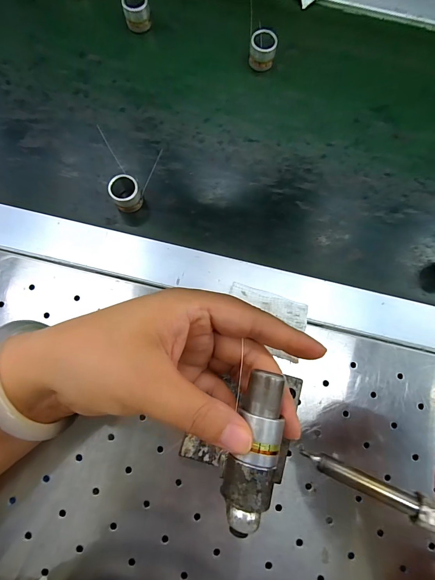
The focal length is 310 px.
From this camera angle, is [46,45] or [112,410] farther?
[46,45]

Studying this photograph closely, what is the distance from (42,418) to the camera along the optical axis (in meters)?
0.174

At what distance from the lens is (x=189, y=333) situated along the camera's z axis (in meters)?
0.167

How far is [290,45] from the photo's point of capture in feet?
1.045

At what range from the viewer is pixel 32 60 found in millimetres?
313

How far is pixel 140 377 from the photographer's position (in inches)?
5.73

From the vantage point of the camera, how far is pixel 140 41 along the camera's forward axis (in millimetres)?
322

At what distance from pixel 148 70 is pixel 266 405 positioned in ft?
1.098

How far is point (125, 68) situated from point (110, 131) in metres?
0.073

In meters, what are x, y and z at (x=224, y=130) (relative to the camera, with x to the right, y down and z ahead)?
(0.007, -0.155, 0.303)

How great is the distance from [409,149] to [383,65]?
3.65 inches

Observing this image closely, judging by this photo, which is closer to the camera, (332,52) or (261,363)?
(261,363)

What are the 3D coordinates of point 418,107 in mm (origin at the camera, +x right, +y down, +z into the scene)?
(194, -176, 300)

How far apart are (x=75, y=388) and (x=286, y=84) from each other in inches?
13.00

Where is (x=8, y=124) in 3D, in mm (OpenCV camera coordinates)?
(-199, -158, 296)

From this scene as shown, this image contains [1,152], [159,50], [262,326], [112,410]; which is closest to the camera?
[112,410]

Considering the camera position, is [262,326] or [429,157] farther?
[429,157]

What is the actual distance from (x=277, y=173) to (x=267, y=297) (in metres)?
0.122

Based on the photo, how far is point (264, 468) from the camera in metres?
0.153

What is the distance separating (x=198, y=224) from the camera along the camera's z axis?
0.933 feet

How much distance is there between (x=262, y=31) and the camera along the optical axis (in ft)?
0.962

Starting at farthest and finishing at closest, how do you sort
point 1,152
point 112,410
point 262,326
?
point 1,152 > point 262,326 > point 112,410

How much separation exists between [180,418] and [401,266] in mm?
235
